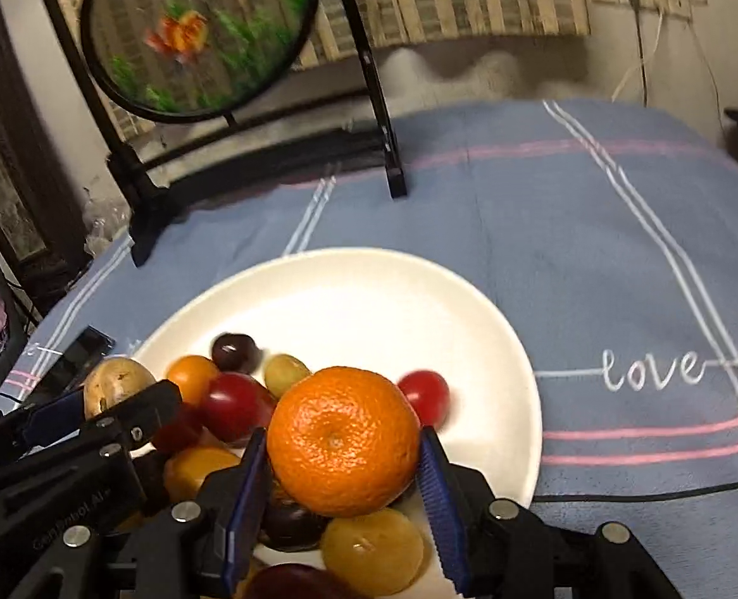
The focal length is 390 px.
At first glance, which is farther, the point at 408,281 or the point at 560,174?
the point at 560,174

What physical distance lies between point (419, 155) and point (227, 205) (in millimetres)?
248

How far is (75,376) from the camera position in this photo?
0.287 metres

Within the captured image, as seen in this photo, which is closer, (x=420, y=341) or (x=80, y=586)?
(x=80, y=586)

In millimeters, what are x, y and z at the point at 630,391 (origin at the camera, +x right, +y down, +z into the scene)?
(137, 44, 165)

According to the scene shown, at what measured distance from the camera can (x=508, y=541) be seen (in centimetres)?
6.4

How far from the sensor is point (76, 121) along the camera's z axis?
3.382 ft

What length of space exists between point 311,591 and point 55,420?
0.136 meters

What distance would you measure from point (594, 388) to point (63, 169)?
70.28 inches

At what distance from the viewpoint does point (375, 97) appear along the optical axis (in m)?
0.377

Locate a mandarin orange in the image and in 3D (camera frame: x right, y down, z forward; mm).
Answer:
(342,450), at (-7, 39, 94)

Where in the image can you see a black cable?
(668, 496)

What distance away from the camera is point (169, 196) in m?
0.468

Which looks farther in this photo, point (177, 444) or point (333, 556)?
point (177, 444)

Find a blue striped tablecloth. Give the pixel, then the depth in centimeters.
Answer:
[637,279], 21.4 centimeters

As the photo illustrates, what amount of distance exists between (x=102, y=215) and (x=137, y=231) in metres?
1.127

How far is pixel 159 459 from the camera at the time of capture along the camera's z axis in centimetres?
17.2

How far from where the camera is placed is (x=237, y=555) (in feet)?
0.208

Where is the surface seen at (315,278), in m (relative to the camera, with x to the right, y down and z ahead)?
(-0.036, -0.014, 0.265)

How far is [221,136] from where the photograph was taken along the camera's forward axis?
16.29 inches
